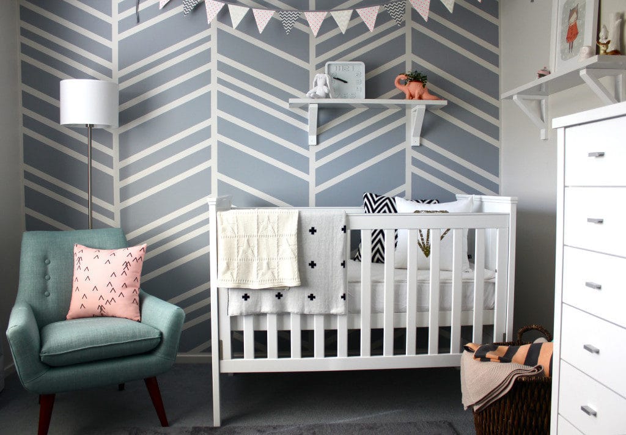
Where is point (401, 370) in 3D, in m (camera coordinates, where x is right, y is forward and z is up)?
(0.44, 2.61, -0.77)

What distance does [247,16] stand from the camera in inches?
105

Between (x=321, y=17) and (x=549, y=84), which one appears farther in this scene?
(x=321, y=17)

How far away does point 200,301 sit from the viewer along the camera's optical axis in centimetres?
273

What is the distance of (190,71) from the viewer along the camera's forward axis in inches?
105

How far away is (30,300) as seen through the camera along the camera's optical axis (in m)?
2.16

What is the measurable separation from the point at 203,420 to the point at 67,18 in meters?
2.06

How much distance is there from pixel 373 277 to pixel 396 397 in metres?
0.56

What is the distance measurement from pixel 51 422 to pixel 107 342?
482mm

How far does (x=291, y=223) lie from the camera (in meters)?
1.94

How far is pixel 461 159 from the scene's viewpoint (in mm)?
2811

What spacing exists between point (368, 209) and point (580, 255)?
4.34 ft

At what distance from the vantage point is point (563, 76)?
196 cm

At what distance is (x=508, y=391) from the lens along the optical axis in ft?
5.45

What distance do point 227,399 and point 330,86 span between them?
5.13ft

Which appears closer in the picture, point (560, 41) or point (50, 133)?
point (560, 41)

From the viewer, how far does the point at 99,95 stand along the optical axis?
2.35 m

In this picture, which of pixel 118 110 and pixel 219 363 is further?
pixel 118 110

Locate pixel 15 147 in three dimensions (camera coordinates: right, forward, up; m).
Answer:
(-1.48, 2.58, 0.35)

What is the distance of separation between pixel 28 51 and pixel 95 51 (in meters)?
0.33

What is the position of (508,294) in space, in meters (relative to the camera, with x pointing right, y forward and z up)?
(0.79, 2.10, -0.31)
